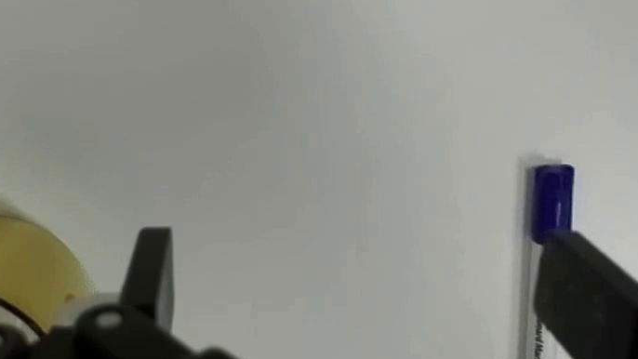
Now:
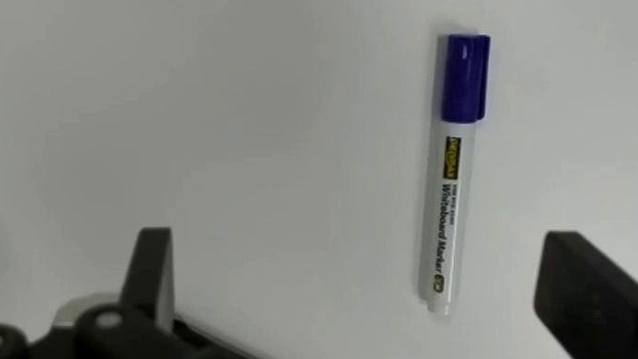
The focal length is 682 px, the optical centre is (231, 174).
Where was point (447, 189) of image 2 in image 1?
hidden
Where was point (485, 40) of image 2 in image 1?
[568, 169]
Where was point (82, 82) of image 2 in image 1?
[208, 237]
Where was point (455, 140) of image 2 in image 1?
hidden
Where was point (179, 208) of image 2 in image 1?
[295, 328]
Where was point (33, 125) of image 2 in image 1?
hidden
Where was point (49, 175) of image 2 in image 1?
[182, 318]
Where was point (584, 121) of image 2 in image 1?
out of view
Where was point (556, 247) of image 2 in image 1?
on the gripper
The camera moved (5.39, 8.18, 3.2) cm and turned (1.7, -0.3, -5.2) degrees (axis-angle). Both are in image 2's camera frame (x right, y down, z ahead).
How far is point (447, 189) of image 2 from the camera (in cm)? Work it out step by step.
In image 1: hidden, so can't triangulate
Depth ~ 30.9 cm
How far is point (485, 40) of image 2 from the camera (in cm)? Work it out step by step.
In image 1: (568, 169)
Lens distortion: small
Corrected for the turn = (568, 169) rotated by (-1.7, 0.3, 5.2) degrees = (571, 220)
Disparity in y = 220 - 40 = 180 px
Pixels from centre = 220 - 174 = 46 px
Depth = (focal length * move down - pixels from centre * move ahead) / disparity = (682 * 8.18 - 46 * 3.2) / 180 = (5578.76 - 147.2) / 180 = 5431.56 / 180 = 30.2 cm
